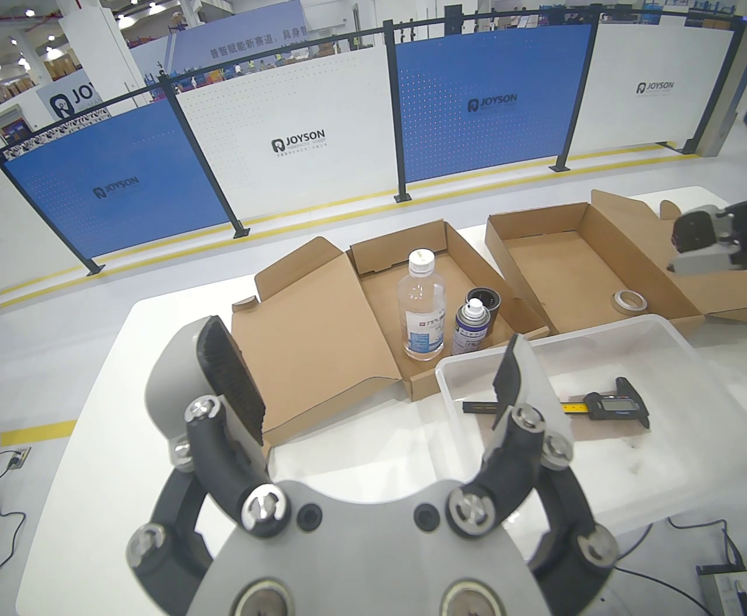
[request] In the real world, how wide is the bottle at (421, 294), in cm? Digits only.
[reply] 6.0
[request] Work out how far the spray can at (473, 317) is from the camera's viewpoint. In cm, please. Digits only.
[reply] 36.3
[request] How far off is the bottle at (421, 294) from whoever took this picture, in cm? Digits only.
[reply] 35.2
